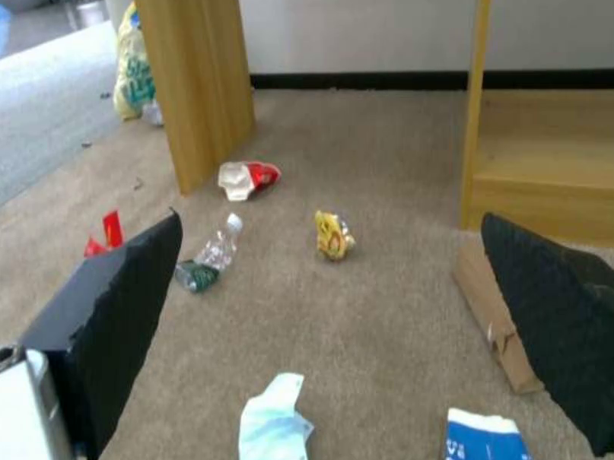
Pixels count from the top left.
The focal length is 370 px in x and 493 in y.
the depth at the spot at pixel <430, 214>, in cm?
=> Approximately 76.9 cm.
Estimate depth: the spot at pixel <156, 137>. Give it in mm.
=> About 1284 mm from the camera.
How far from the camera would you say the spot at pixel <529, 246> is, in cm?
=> Around 10.0 cm.
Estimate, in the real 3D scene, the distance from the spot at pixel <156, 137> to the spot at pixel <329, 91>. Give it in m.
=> Approximately 0.635 m.
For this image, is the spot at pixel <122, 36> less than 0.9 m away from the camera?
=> no
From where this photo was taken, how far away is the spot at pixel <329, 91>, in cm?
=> Depth: 137.2 cm.
